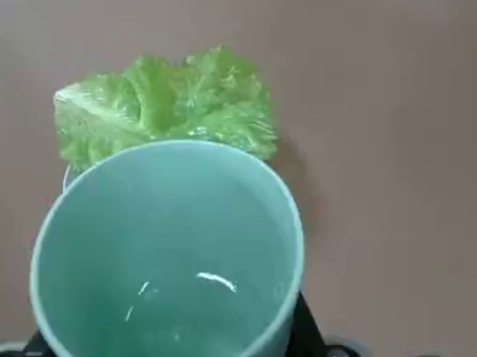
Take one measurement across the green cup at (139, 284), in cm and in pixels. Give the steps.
Actual size ≈ 6.6 cm
Endpoints: (30, 284), (300, 284)
Apparent size = 300 − 30 = 270 px
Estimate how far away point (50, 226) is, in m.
0.13
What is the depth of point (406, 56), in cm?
35.3
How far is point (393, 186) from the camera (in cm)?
30.2
